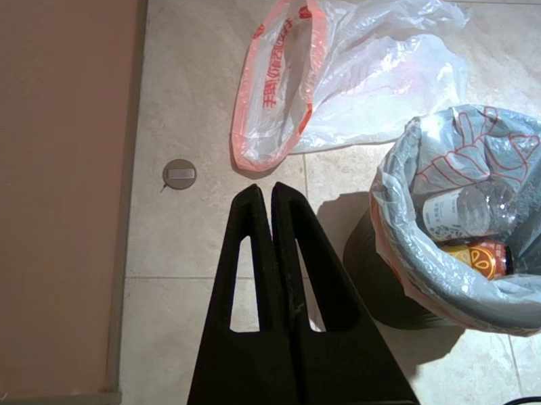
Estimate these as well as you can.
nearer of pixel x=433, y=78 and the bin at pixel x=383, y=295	the bin at pixel x=383, y=295
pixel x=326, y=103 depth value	84.3 cm
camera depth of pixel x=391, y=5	85.4 cm
